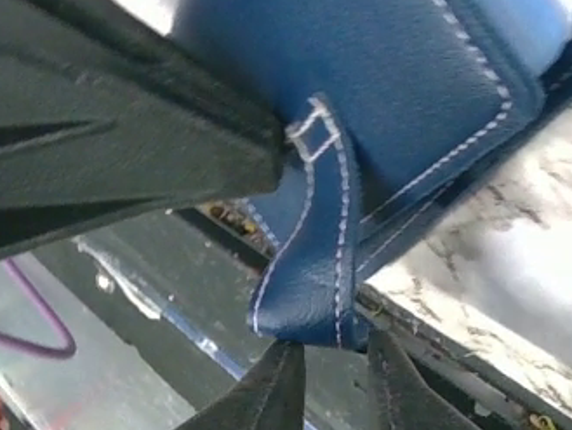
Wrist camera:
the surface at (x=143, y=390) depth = 15.8 inches
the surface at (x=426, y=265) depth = 6.3 inches
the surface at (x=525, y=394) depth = 6.1 inches
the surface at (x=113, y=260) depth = 13.1 inches
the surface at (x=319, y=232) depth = 5.2 inches
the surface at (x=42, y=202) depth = 5.9 inches
